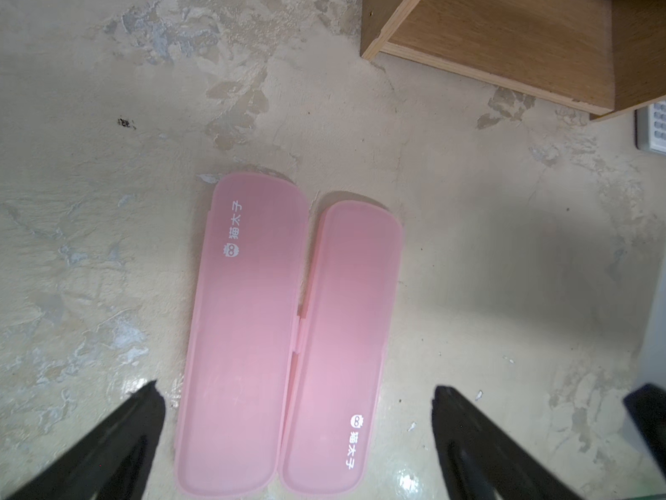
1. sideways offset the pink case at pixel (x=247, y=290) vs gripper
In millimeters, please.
40 millimeters to the left.
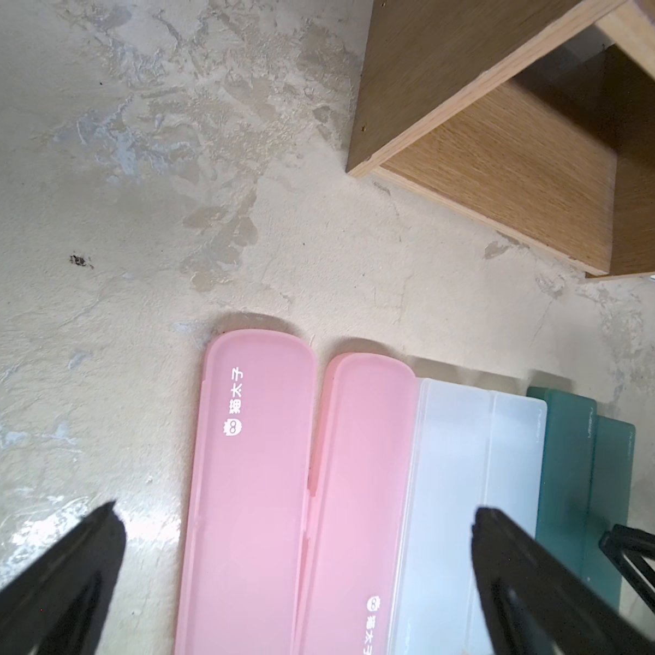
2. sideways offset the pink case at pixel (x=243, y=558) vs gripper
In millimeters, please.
37 millimeters to the left.
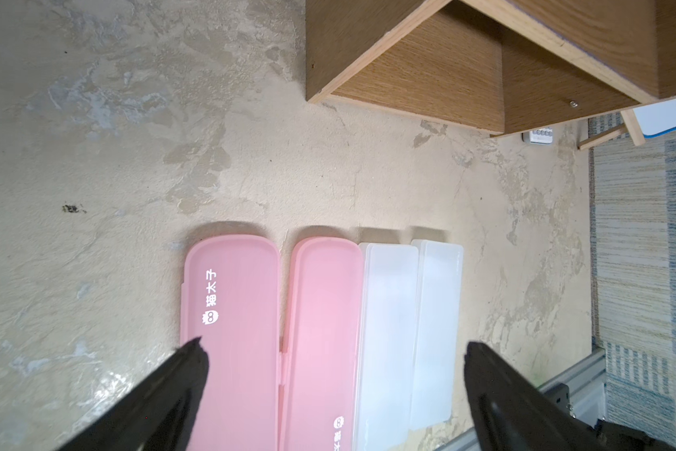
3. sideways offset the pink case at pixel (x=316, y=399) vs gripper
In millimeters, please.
22 millimeters to the left.
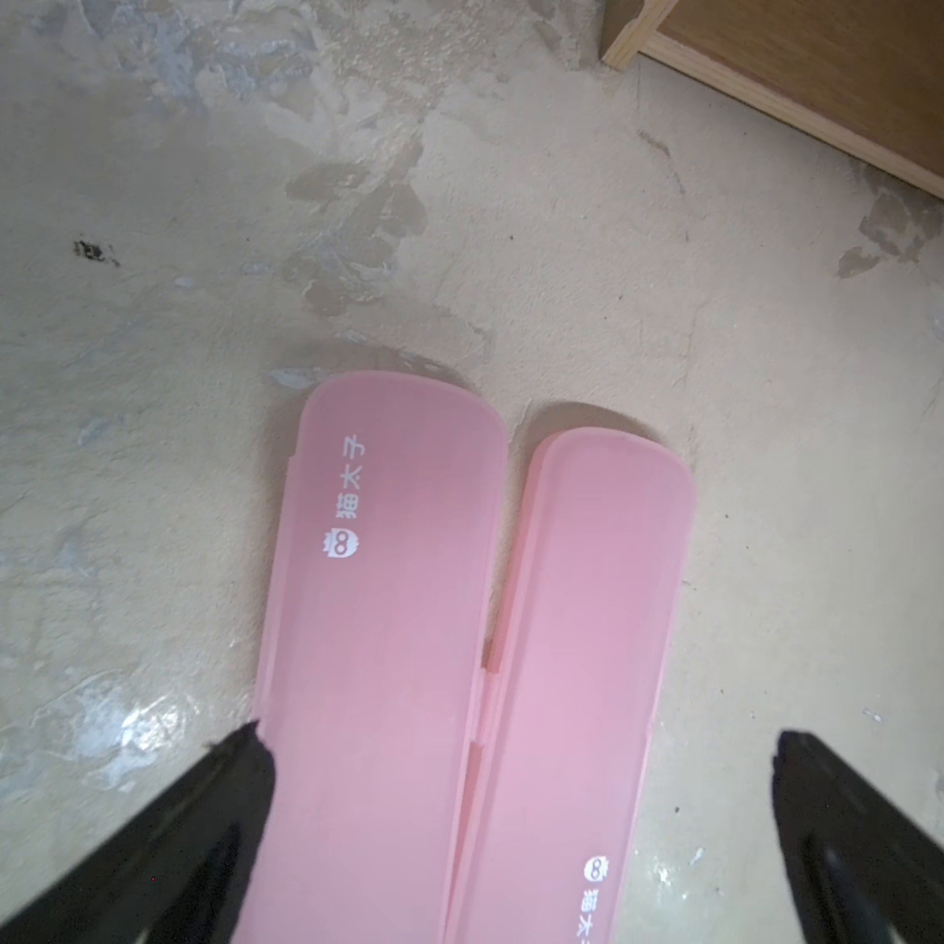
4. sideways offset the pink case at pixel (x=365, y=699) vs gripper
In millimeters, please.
56 millimeters to the left.
